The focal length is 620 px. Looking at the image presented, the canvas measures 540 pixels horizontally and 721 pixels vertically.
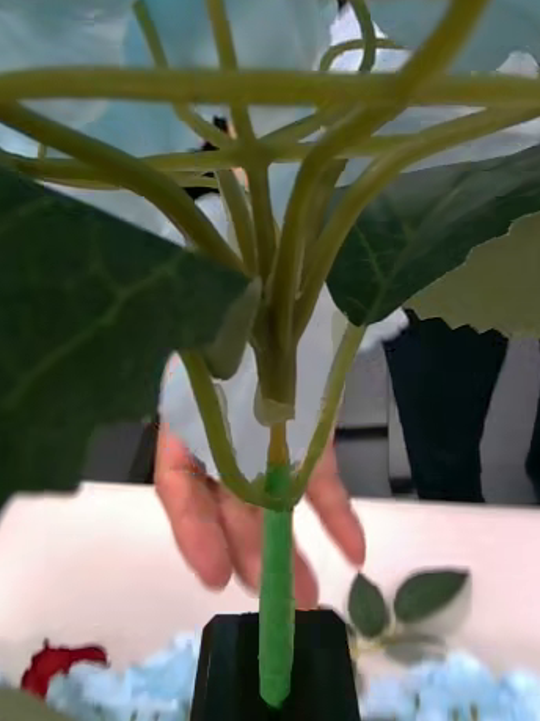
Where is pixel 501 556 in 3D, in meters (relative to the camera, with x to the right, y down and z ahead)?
(0.201, 0.170, 0.547)

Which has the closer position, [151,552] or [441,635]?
[441,635]

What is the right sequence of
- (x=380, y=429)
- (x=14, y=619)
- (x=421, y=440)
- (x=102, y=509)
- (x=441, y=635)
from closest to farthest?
(x=441, y=635) → (x=14, y=619) → (x=102, y=509) → (x=421, y=440) → (x=380, y=429)

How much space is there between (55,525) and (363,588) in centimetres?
35.9

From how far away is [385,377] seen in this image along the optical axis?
5.726 ft

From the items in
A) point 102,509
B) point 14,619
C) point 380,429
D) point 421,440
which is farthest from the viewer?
point 380,429

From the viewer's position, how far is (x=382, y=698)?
0.435m

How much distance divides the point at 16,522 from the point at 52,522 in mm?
49

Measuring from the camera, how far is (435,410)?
899 mm

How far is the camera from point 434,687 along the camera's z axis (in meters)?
0.423

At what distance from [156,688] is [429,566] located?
10.37 inches

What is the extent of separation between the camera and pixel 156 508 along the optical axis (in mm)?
686

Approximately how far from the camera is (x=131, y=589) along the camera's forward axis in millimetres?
621

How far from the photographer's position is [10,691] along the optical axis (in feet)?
1.337

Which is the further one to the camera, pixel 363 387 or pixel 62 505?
pixel 363 387

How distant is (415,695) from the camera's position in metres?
0.428

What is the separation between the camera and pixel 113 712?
411 millimetres

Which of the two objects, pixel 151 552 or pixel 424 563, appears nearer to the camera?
pixel 424 563

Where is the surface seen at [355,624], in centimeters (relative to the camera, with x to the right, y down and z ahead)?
(7.2, 22.2, 53.4)

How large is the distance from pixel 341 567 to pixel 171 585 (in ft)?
0.549

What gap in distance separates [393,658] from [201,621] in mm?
175

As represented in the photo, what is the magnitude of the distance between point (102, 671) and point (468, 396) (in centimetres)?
63.1

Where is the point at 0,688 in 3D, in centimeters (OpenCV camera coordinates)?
(-17.6, 21.4, 41.0)
